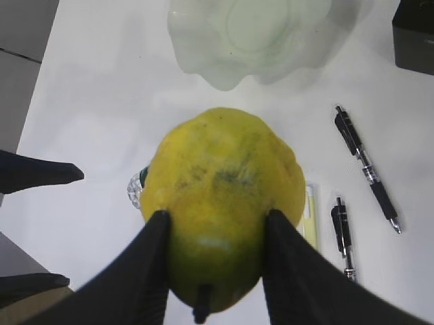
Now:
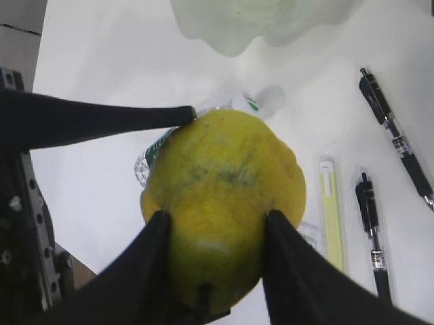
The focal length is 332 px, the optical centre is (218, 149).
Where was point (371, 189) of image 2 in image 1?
[345, 213]
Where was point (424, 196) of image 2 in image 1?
[390, 219]
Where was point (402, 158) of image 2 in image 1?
[371, 185]
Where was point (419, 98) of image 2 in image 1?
[385, 134]
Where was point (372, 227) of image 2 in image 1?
[345, 247]
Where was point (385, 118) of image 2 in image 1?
[357, 150]
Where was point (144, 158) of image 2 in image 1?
[137, 179]
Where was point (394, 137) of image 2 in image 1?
[364, 166]
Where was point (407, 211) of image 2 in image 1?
[376, 233]
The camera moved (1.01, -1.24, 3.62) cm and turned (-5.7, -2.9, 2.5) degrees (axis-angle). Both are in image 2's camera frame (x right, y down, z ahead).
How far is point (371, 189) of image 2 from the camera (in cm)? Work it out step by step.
Same point in image 1: (345, 213)
Lens distortion: small
Corrected for the turn = (345, 213) rotated by (5.7, 2.9, -2.5) degrees = (365, 174)
Shift in y = 174 − 189 = -15 px
Pixels from centre = 174 − 149 = 25 px
Depth = (focal length × move down − pixels from centre × move ahead) ÷ shift = (332 × (-1.24) − 25 × 3.62) ÷ (-15) = (-411.68 − 90.5) ÷ (-15) = -502.18 ÷ (-15) = 33.5 cm
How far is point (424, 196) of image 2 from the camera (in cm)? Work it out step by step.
Same point in image 1: (390, 219)
Lens distortion: small
Corrected for the turn = (390, 219) rotated by (5.7, 2.9, -2.5) degrees = (411, 179)
Shift in y = 179 − 196 = -17 px
Pixels from centre = 179 − 149 = 30 px
Depth = (focal length × move down − pixels from centre × move ahead) ÷ shift = (332 × (-1.24) − 30 × 3.62) ÷ (-17) = (-411.68 − 108.6) ÷ (-17) = -520.28 ÷ (-17) = 30.6 cm
